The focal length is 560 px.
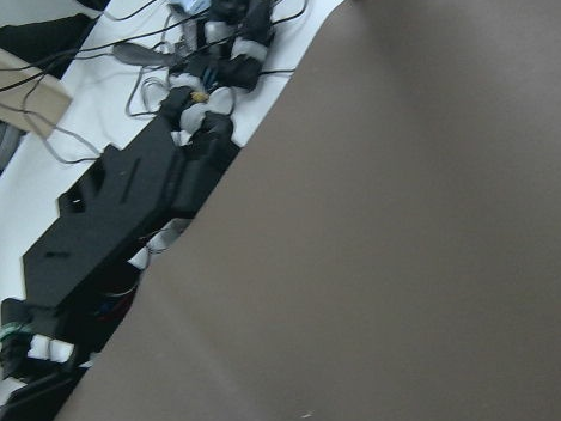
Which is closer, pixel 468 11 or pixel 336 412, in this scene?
pixel 336 412

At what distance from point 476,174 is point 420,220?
1.84 inches

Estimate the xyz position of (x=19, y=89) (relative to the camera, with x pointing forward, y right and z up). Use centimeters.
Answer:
(95.2, -44.2, 20.6)

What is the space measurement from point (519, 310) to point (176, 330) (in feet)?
0.951

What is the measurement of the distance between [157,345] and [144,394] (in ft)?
0.141

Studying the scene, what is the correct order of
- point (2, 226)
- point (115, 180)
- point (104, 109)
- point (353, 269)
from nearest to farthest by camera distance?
point (353, 269) < point (115, 180) < point (104, 109) < point (2, 226)

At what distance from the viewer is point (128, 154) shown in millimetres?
599

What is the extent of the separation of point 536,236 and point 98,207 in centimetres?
43.1

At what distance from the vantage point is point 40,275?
60.1 centimetres

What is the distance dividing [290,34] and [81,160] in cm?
42.8

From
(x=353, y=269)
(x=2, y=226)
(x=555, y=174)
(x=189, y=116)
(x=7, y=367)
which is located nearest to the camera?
(x=555, y=174)

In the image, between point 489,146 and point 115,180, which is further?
point 115,180

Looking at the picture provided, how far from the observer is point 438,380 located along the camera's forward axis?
329 mm

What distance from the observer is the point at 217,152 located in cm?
56.5

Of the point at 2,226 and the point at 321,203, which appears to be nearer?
the point at 321,203

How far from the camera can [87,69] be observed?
1.020 m

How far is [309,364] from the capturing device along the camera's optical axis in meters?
0.390

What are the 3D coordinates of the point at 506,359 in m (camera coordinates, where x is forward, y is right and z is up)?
(0.309, 0.127, -0.084)

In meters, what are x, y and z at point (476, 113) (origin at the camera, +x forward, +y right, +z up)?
(0.373, 0.131, 0.065)

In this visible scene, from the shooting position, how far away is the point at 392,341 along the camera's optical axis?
1.167 ft

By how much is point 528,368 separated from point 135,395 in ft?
1.100

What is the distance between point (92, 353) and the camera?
60.5 cm

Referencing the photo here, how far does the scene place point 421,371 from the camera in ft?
1.107
